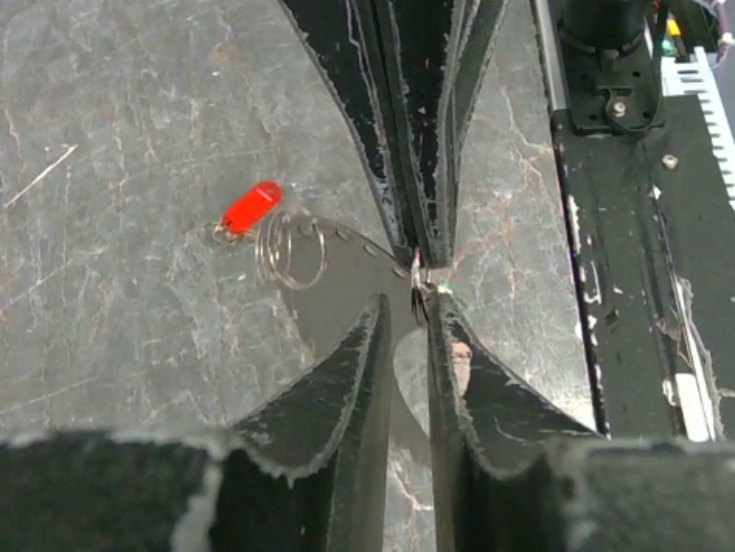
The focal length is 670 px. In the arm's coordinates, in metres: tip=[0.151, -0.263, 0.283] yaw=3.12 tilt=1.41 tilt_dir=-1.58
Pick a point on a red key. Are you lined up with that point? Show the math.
Red key: pixel (261, 198)
Where the gripper would land, going straight down: (453, 497)
Offset right in the image: about -0.130 m
Offset up in the image: about 0.203 m
Image right, in the arm's axes = (cos(yaw), sin(yaw)) = (cos(3.12), sin(3.12)) = (-1.000, 0.022)
Image up, in the arm's axes = (-sin(yaw), cos(yaw)) = (-0.022, -1.000)
Move = offset right * image right + offset up * image up = -0.130 * (-1.000, 0.022) + 0.203 * (-0.022, -1.000) = (0.126, -0.206) m
New position = tip + move = (0.151, -0.263) + (0.126, -0.206) = (0.277, -0.469) m
Length of the move = sqrt(0.126^2 + (-0.206)^2) = 0.241 m
Lined up (within 0.02 m)? 0.241 >= 0.02, so no
